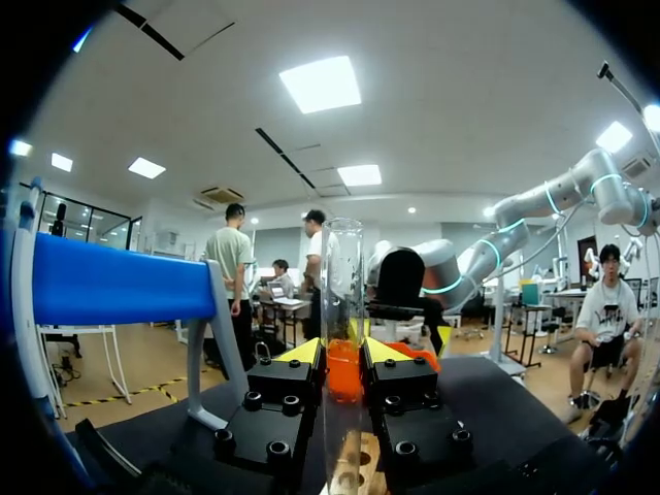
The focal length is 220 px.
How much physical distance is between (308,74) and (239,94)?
0.698 metres

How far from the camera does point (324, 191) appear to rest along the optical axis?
382.9 cm

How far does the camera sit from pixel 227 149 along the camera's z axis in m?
2.280

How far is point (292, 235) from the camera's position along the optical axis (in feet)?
19.413

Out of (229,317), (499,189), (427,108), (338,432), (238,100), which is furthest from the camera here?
(499,189)

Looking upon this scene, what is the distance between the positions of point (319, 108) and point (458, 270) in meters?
1.959

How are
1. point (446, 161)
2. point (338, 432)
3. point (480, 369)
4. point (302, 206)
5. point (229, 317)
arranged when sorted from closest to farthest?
1. point (338, 432)
2. point (229, 317)
3. point (480, 369)
4. point (446, 161)
5. point (302, 206)

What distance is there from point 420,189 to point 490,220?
257.9 centimetres

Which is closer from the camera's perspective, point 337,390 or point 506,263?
point 337,390

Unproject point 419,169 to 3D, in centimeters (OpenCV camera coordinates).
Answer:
(117.4, -132.9, 294.9)

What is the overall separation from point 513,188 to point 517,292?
95.95 inches

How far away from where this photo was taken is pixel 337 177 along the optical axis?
3.326 meters

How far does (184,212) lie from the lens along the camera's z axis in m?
3.938

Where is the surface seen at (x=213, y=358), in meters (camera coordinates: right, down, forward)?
(-1.446, 1.142, 2.009)

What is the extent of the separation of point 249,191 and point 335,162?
181.0 centimetres

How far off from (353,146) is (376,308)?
261.5cm

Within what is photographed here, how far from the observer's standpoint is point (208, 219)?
15.475ft

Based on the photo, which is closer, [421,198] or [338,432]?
[338,432]

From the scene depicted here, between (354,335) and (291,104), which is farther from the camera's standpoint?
(291,104)

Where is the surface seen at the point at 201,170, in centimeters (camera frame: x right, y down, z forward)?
(-214.2, -135.1, 268.4)

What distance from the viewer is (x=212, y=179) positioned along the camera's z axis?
9.940ft

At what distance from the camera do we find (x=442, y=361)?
1.900 ft

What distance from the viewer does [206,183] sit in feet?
10.175
